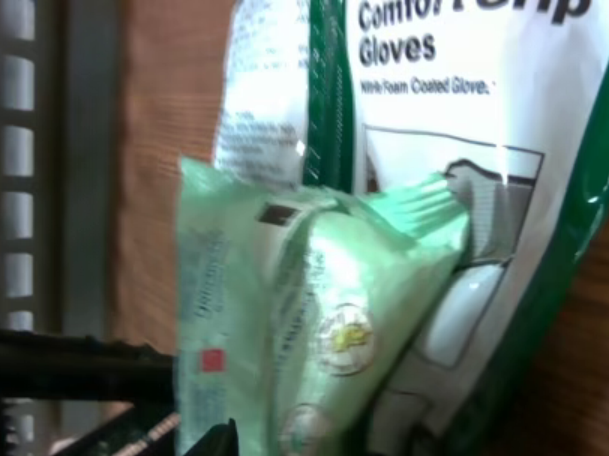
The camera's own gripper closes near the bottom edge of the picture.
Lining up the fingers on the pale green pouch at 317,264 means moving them 0 cm to the left and 4 cm up.
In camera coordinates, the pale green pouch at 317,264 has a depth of 9 cm.
